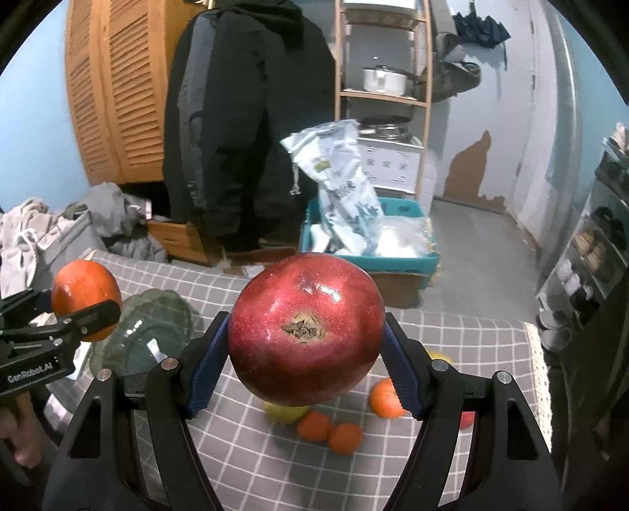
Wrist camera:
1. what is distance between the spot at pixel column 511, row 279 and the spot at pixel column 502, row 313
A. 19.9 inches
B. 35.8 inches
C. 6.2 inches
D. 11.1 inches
D
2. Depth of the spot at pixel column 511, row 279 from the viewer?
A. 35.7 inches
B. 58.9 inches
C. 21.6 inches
A
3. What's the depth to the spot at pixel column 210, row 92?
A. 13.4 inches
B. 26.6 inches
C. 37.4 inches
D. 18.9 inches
D
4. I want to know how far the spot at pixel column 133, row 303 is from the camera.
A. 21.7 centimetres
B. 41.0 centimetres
B
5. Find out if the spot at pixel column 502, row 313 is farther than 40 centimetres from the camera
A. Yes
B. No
A
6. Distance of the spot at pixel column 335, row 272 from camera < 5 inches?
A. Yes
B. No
A
